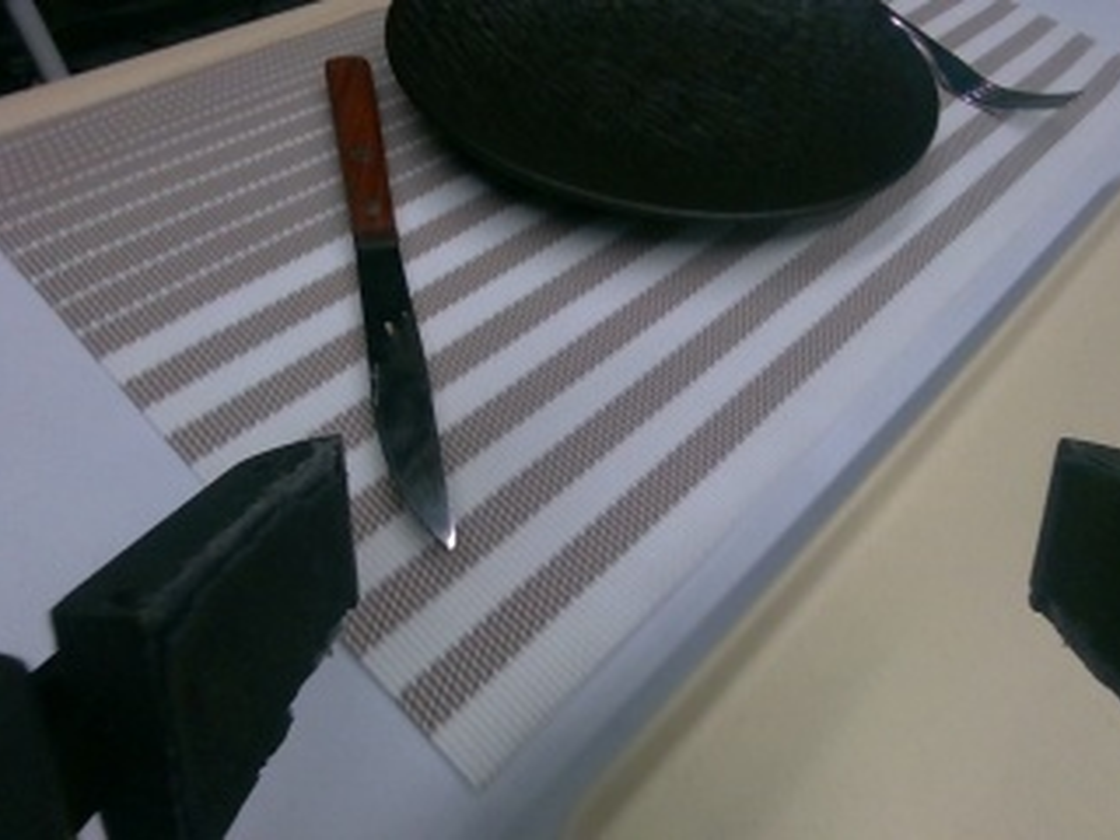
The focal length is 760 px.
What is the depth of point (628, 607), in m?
0.18
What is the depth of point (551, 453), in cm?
19.9
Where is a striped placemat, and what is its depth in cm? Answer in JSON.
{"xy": [621, 421], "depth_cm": 20.8}
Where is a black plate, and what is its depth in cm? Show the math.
Pixel: (673, 82)
Edges: (418, 110), (939, 110)
Apparent size = 939 - 418 = 521 px
True size ≈ 19.0 cm
Depth = focal length · true size / apparent size = 760 · 19.0 / 521 = 27.7 cm
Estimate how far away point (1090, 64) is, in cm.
36.8
